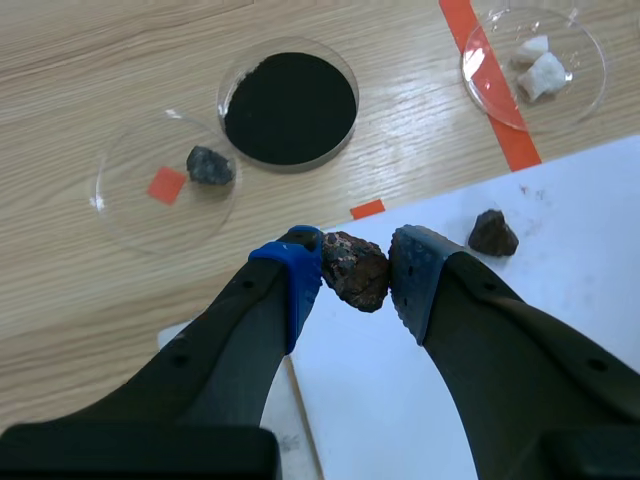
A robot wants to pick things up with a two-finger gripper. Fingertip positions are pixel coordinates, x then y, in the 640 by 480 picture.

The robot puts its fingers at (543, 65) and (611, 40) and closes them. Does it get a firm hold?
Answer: No

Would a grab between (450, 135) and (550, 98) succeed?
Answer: No

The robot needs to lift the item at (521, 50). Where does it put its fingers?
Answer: [[498, 84], [566, 60]]

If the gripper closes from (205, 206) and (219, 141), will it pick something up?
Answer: Yes

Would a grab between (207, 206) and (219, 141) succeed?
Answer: Yes

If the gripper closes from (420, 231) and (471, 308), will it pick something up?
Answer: No

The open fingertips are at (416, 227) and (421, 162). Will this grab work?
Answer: No

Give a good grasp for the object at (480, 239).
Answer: [[463, 203], [519, 274]]

